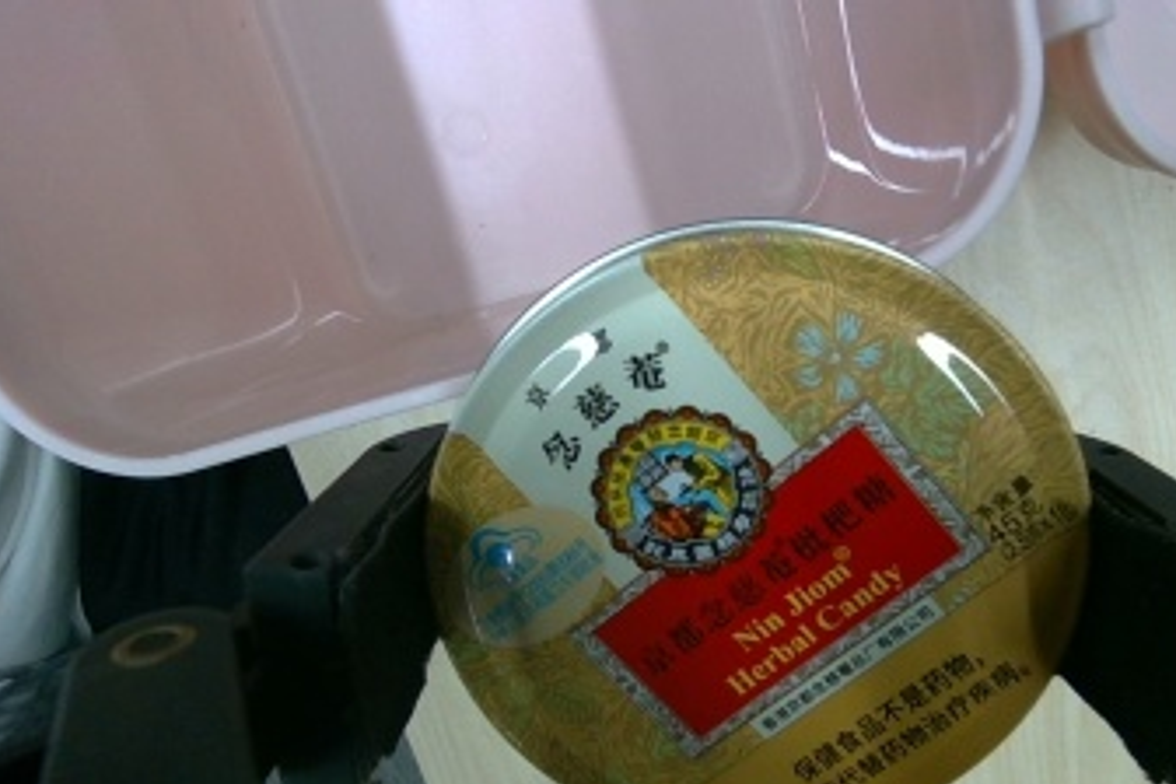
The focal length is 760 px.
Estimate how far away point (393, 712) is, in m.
0.07
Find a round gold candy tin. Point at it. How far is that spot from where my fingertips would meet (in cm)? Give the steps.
Where the fingertips would meet: pixel (727, 463), depth ~ 11.2 cm
Round gold candy tin: pixel (757, 526), depth ~ 6.9 cm
Forward = object depth - fingertip depth = 6.9 - 11.2 = -4.3 cm
Right of the fingertips ~ -0.1 cm
Down from the fingertips ~ 0.3 cm
Distance = sqrt(forward**2 + right**2 + down**2) = sqrt((-4.3)**2 + (-0.1)**2 + 0.3**2) = 4.3 cm
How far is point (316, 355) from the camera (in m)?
0.23
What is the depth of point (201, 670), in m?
0.05
